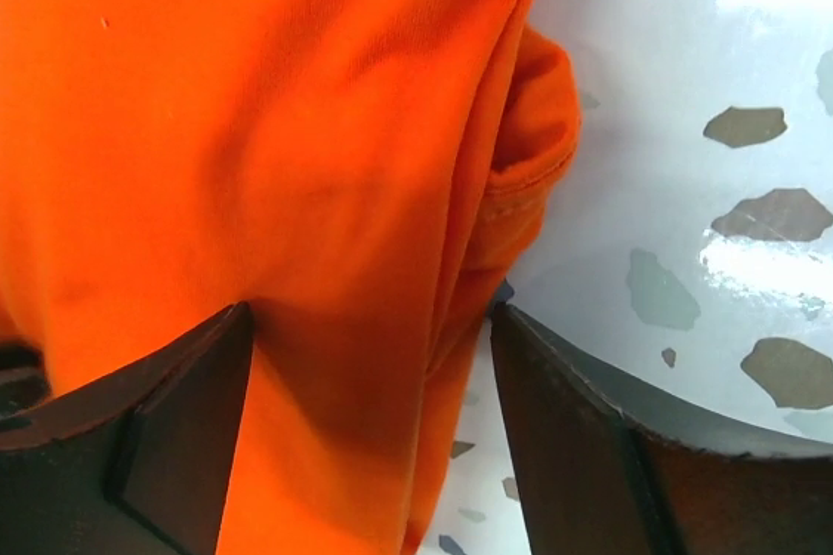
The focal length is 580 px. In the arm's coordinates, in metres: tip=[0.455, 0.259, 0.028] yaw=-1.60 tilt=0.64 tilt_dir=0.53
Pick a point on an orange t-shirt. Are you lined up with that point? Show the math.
Orange t-shirt: at (181, 99)
Where the gripper would land if lowered straight down: (370, 318)
Offset right in the image ≈ -0.042 m
Offset up in the image ≈ 0.055 m
Image right, in the arm's axes = (cos(yaw), sin(yaw)) = (cos(-1.60), sin(-1.60)) = (-0.029, -1.000)
Image up, in the arm's axes = (-sin(yaw), cos(yaw)) = (1.000, -0.029)
Move = offset right · image right + offset up · image up = -0.042 · (-0.029, -1.000) + 0.055 · (1.000, -0.029) = (0.056, 0.040) m
Target = tip + move = (0.455, 0.259) + (0.056, 0.040) = (0.511, 0.299) m
Distance to move = √(0.056² + 0.040²) = 0.069 m
Lined up (within 0.02 m)? 0.069 ≥ 0.02, so no
